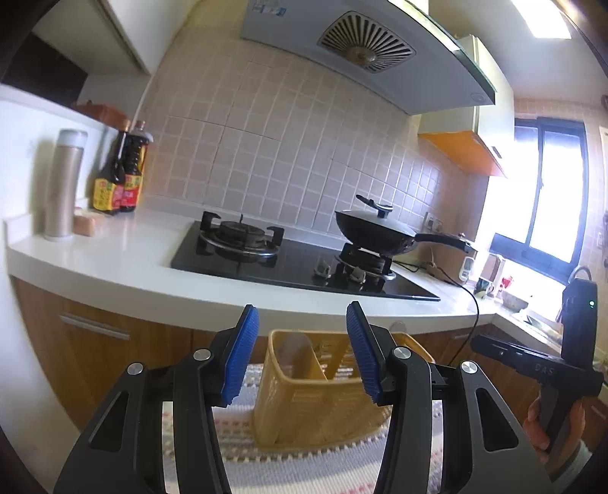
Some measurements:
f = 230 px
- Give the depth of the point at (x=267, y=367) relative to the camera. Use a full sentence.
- From the viewpoint of this photo, the point at (x=267, y=367) is 0.194 m away.
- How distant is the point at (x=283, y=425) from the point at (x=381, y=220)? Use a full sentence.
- The distance of the point at (x=381, y=220) from the point at (x=283, y=425) is about 0.632 m.
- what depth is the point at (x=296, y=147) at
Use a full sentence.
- Looking through the camera, the point at (x=296, y=147) is about 0.851 m away.
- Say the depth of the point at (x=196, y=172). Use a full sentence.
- The point at (x=196, y=172) appears at a camera distance of 0.753 m.
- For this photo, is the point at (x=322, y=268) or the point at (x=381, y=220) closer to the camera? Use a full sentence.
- Of the two, the point at (x=322, y=268) and the point at (x=381, y=220), the one nearest the camera is the point at (x=322, y=268).
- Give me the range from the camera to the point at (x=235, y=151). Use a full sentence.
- The point at (x=235, y=151) appears at a camera distance of 0.779 m.
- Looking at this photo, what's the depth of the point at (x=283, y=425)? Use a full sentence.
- In this image, the depth of the point at (x=283, y=425) is roughly 0.184 m.
